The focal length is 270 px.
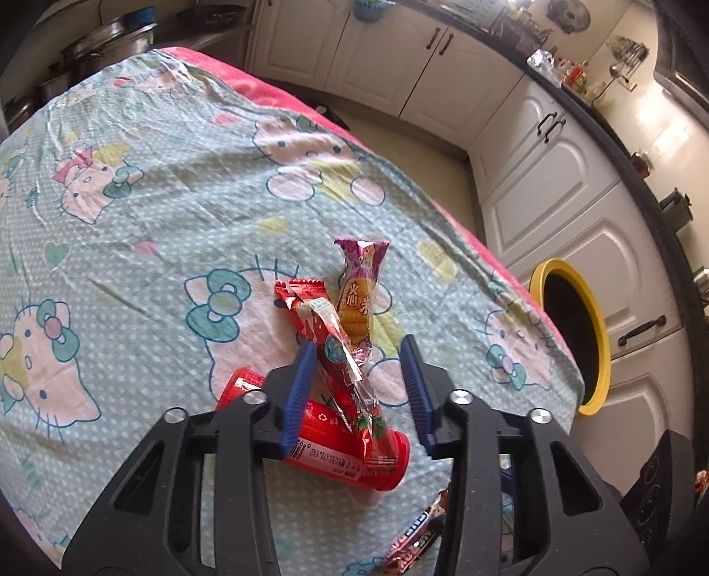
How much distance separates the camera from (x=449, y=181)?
1.248m

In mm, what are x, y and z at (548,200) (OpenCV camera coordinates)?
(608, -256, 666)

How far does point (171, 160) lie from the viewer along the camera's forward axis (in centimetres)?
16.1

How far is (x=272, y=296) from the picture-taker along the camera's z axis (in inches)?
5.83

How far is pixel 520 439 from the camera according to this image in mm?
62

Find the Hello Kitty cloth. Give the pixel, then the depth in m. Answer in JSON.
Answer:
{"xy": [146, 212], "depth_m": 0.139}

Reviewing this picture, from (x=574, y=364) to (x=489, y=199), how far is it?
3.216ft

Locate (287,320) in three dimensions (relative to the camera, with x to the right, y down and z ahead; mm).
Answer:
(-36, 21, 146)

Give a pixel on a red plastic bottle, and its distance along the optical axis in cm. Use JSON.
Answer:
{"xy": [336, 451], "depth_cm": 9.9}

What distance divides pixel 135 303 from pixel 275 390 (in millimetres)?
104

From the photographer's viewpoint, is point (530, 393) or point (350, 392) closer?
point (350, 392)

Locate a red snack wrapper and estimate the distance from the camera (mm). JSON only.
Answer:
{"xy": [336, 349], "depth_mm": 121}

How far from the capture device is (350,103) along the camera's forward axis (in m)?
1.184

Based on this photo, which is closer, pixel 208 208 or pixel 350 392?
pixel 350 392

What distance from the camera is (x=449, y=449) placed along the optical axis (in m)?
0.064

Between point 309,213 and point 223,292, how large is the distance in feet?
0.255

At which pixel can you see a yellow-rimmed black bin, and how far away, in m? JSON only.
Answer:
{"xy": [576, 341], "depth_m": 0.406}

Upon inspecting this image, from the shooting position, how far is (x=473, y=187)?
1.225 meters

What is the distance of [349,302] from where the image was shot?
14.9 centimetres

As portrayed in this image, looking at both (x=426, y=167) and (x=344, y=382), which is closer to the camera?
(x=344, y=382)
